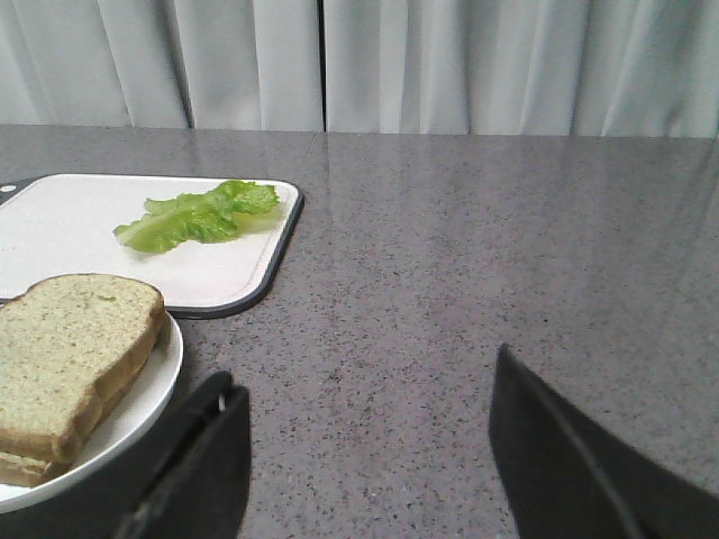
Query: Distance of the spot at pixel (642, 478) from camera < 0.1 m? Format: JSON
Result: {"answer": true}
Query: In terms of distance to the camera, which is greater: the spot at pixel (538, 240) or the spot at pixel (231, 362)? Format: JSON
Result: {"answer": "spot at pixel (538, 240)"}
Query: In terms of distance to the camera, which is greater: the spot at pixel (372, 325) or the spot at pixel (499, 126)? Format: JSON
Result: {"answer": "spot at pixel (499, 126)"}
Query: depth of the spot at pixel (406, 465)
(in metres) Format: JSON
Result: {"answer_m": 0.312}
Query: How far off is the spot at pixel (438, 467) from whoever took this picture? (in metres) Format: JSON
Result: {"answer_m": 0.311}
